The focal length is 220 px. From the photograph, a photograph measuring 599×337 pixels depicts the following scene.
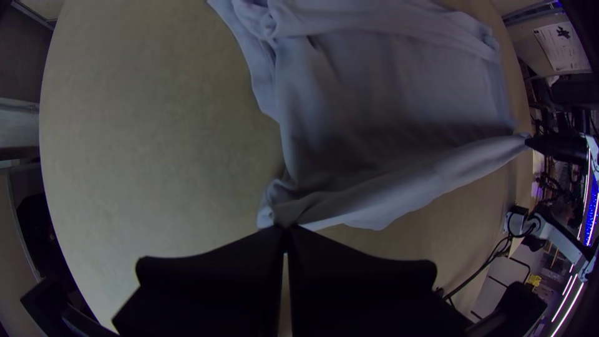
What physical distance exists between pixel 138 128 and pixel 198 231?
0.416 ft

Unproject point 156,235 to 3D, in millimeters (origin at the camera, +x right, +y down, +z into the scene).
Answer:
(-141, 70, 197)

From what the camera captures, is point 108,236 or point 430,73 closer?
point 108,236

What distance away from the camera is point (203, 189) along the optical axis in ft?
0.660

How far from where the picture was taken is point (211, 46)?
188 mm

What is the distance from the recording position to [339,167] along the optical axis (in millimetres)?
204

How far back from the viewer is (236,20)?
179 mm

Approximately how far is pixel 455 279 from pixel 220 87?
0.512m

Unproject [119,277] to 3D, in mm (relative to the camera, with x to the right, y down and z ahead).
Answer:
(-216, 138, 191)

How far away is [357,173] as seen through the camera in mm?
205

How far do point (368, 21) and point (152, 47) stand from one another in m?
0.249

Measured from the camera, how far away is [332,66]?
0.673 feet

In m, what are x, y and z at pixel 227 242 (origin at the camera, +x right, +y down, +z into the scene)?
(-0.061, 0.074, 0.210)

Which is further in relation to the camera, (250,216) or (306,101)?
(250,216)

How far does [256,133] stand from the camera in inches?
8.06

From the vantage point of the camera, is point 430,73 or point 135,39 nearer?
point 135,39

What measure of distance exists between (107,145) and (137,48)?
115mm

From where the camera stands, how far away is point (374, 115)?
219mm

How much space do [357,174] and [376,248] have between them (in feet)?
0.354

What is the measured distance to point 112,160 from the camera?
0.181 meters

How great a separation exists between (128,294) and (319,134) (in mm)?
313
